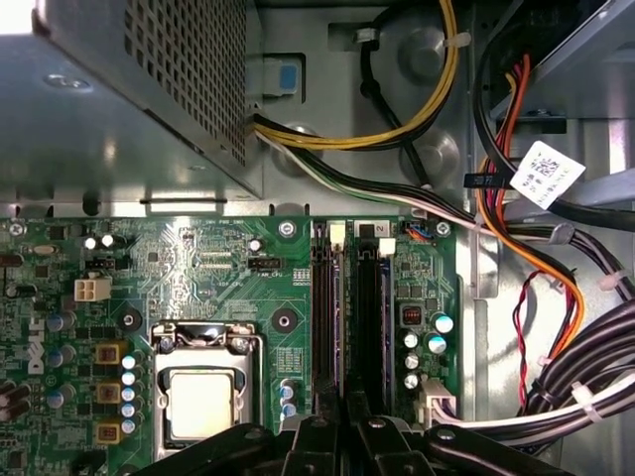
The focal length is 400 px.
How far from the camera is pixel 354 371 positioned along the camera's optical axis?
175 millimetres

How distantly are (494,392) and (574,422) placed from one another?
0.078m

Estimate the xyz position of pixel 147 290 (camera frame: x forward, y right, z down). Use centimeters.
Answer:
(18.7, -8.0, 2.3)

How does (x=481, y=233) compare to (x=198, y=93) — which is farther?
(x=481, y=233)

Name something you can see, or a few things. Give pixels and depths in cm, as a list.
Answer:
- CPU socket [203,396]: 17.9 cm

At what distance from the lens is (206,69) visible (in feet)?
0.362

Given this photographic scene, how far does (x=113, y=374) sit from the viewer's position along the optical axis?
185 mm

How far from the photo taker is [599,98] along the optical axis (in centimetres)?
16.2

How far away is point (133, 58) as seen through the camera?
6.7cm

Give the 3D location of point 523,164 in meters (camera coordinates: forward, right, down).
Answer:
(0.107, 0.057, -0.021)

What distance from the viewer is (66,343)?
0.616ft

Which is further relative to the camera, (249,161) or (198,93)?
(249,161)

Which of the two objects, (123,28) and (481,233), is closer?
(123,28)

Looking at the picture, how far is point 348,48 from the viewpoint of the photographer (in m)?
0.197

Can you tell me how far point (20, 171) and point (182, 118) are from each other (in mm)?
73

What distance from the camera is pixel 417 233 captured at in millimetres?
181

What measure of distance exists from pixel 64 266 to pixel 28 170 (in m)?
0.080

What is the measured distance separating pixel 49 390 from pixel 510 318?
0.741ft
